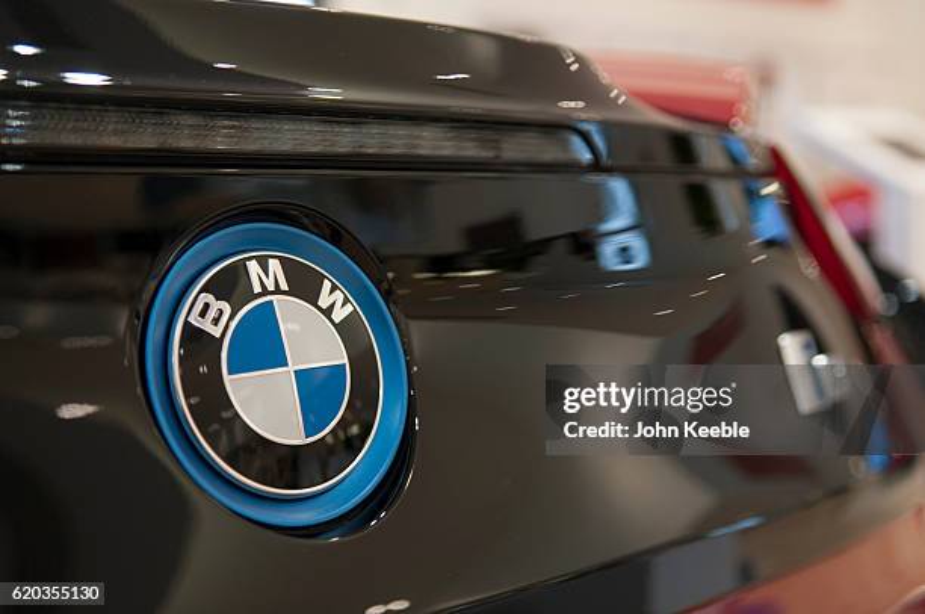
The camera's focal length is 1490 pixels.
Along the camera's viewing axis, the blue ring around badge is 483 mm out.
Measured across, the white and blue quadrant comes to 48 mm.
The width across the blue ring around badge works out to 104 mm.
